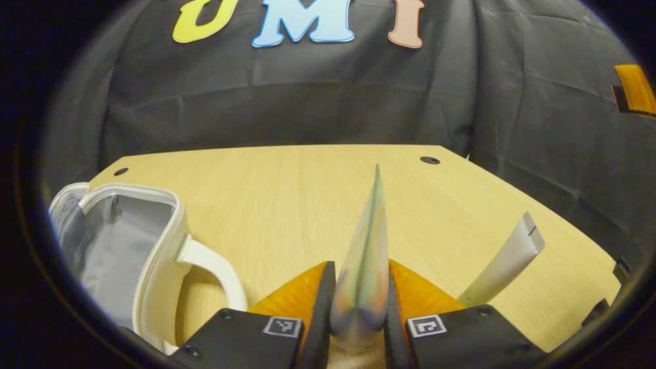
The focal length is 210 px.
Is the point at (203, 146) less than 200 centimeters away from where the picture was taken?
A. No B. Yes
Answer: B. Yes
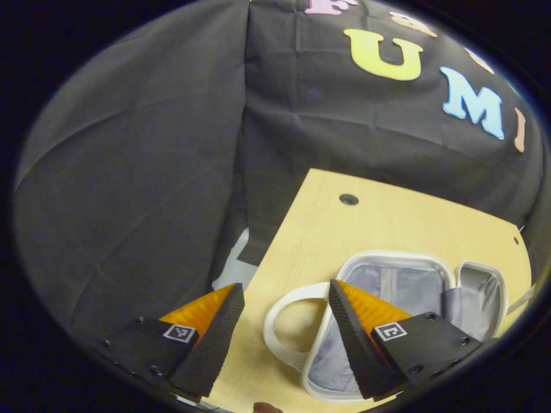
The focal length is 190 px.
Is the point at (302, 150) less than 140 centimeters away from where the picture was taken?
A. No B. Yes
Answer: B. Yes
